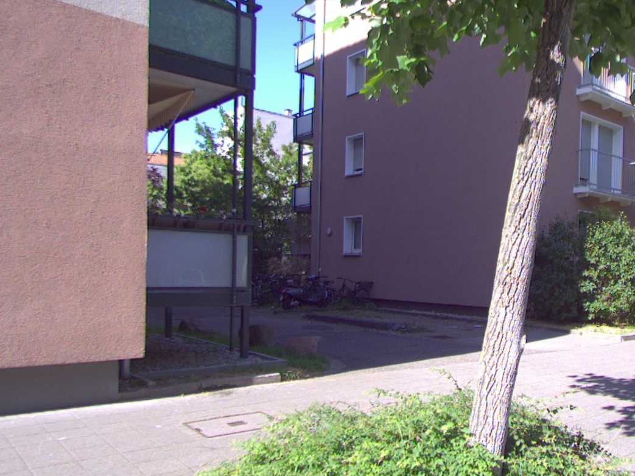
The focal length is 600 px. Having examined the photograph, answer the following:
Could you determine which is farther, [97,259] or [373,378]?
[373,378]

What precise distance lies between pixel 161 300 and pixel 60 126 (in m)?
2.42

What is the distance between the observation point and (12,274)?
5914 mm

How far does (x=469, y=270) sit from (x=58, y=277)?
12.7 metres

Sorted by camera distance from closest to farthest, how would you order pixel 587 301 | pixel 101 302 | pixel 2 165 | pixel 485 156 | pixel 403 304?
pixel 2 165 → pixel 101 302 → pixel 587 301 → pixel 485 156 → pixel 403 304

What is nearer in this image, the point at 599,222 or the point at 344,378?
the point at 344,378

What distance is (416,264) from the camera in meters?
18.7

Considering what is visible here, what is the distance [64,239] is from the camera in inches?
242

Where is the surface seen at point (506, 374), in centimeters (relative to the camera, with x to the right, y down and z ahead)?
(261, 182, 798)

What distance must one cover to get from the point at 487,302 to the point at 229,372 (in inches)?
403

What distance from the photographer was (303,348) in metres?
9.24

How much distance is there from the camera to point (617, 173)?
18323 millimetres

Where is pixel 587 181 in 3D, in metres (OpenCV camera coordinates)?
(8.35, -1.71, 17.82)

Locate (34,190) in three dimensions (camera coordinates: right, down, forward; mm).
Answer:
(-2521, -403, 6043)

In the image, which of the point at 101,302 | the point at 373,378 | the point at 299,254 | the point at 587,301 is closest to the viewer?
the point at 101,302

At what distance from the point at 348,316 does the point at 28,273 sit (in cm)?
1201

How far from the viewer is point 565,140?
275 centimetres

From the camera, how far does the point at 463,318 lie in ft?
52.9

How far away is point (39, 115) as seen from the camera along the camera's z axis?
6.11m

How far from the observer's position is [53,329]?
605cm

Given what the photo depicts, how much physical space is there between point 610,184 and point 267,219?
19.8m

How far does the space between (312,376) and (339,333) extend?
5260 millimetres

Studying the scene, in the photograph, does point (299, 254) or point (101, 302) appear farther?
point (299, 254)
